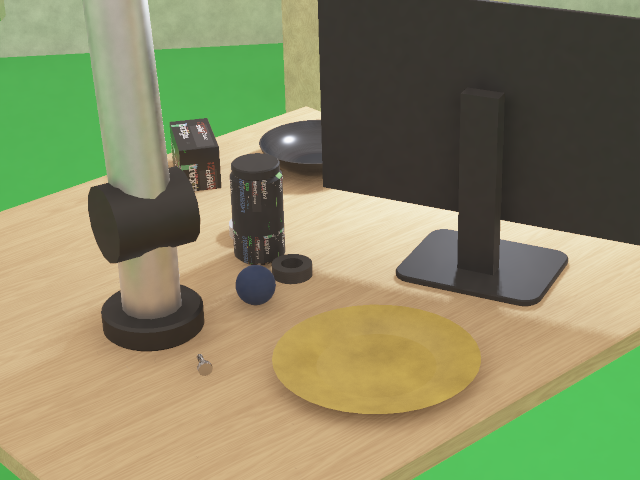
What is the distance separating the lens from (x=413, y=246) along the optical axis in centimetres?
211.3

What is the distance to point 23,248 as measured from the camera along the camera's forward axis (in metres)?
2.14

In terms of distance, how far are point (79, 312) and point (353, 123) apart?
0.48 metres

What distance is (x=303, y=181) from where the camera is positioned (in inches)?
92.05

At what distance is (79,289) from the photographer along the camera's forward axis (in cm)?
201.8

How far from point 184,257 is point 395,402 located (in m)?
0.52

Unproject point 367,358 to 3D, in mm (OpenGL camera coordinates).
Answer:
(62, -155, -1820)

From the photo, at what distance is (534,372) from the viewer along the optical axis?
178.6cm

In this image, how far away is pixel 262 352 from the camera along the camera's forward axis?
72.75 inches

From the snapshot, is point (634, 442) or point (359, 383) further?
point (634, 442)

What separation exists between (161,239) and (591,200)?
59.0cm

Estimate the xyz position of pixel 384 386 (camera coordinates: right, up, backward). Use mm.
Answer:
(81, -185, -1758)

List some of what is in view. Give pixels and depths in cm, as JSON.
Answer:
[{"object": "box", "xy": [196, 153], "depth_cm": 228.5}, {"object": "monitor", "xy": [485, 129], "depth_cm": 191.0}]

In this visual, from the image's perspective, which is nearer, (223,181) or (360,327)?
(360,327)

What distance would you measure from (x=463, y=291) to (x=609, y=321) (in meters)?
0.21

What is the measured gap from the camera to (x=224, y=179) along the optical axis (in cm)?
235.4

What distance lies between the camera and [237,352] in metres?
1.85

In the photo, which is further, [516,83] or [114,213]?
[516,83]
